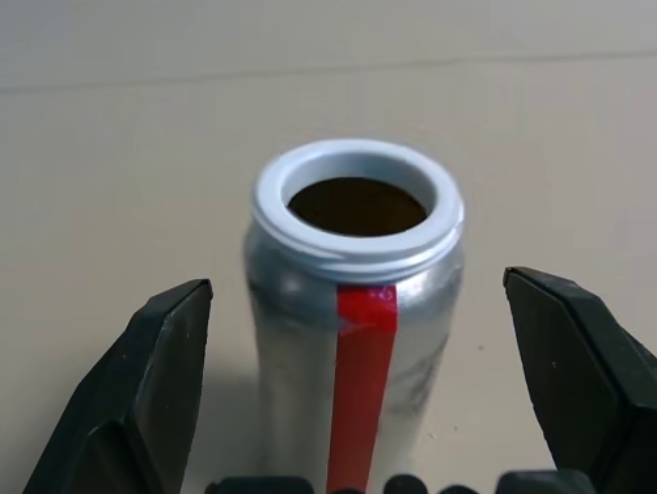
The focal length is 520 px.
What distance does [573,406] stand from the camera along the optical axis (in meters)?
0.09

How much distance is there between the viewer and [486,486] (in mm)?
180

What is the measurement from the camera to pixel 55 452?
0.07 metres

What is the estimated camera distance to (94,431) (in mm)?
73

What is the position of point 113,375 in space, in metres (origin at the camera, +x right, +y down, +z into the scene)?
(-0.035, 0.021, 0.083)

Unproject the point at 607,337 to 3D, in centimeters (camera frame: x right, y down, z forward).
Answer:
(4.7, 1.5, 8.6)

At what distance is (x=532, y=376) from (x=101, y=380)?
3.28 inches

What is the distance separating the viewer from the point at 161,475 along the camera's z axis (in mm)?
83

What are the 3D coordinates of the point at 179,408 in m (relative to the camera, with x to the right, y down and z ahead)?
(-0.028, 0.031, 0.096)

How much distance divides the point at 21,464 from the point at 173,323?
12.9cm

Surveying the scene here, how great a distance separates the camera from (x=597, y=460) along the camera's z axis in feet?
0.27

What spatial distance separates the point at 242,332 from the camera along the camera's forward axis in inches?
8.85

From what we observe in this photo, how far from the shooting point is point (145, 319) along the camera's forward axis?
97 mm

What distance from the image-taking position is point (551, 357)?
0.325 ft
